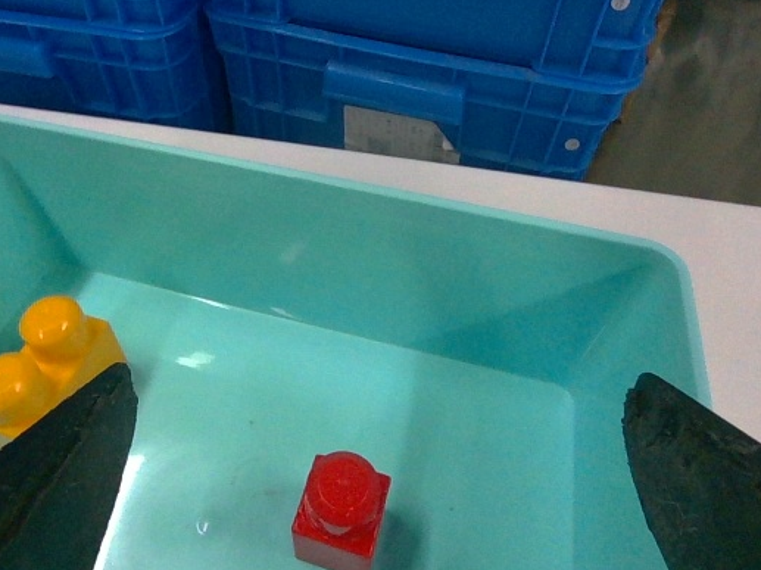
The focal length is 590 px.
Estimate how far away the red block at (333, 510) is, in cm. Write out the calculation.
Real span ≈ 3.1 cm
Edges: (301, 503), (382, 523)
Span in pixels = √((382 − 301)² + (523 − 503)²) = 83 px
Distance from the camera = focal length × real span / span in pixels = 590 × 3.1 / 83 = 22.0 cm
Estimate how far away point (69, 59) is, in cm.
46.7
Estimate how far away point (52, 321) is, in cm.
25.2
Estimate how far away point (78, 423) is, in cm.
7.9
